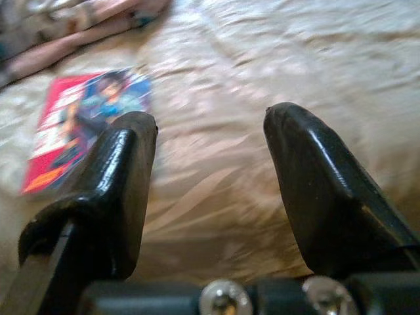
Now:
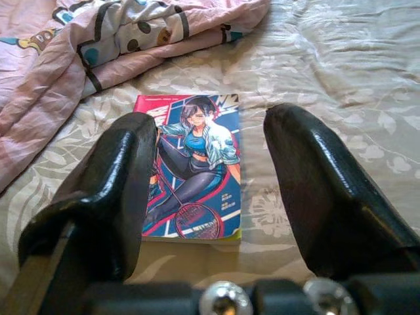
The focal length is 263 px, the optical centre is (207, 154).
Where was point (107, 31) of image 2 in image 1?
[7, 24]
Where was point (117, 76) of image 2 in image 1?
[30, 66]
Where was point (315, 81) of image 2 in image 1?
[213, 48]
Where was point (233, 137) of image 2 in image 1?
[143, 100]
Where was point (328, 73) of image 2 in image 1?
[224, 41]
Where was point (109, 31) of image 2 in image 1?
[10, 24]
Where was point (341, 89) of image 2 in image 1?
[235, 52]
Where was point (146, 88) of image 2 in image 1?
[61, 73]
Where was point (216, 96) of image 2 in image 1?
[126, 71]
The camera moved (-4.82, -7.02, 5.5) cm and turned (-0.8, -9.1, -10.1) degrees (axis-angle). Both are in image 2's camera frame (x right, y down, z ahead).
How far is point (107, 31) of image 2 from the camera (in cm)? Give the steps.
Same point in image 1: (7, 24)
Lens distortion: small
With the camera's turn undone = (7, 24) rotated by (0.8, 9.1, 10.1) degrees = (88, 5)
Shift in y = 5 − 31 = -26 px
Pixels from centre = 5 − 154 = -149 px
Depth = (focal length × move down − pixels from centre × move ahead) ÷ shift = (263 × (-7.02) − (-149) × 5.5) ÷ (-26) = (-1846.26 − (-819.5)) ÷ (-26) = -1026.76 ÷ (-26) = 39.5 cm
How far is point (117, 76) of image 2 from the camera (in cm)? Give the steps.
Same point in image 1: (30, 66)
Lens distortion: small
With the camera's turn undone = (30, 66) rotated by (0.8, 9.1, 10.1) degrees = (101, 45)
Shift in y = 45 − 76 = -31 px
Pixels from centre = 45 − 154 = -109 px
Depth = (focal length × move down − pixels from centre × move ahead) ÷ shift = (263 × (-7.02) − (-109) × 5.5) ÷ (-31) = (-1846.26 − (-599.5)) ÷ (-31) = -1246.76 ÷ (-31) = 40.2 cm
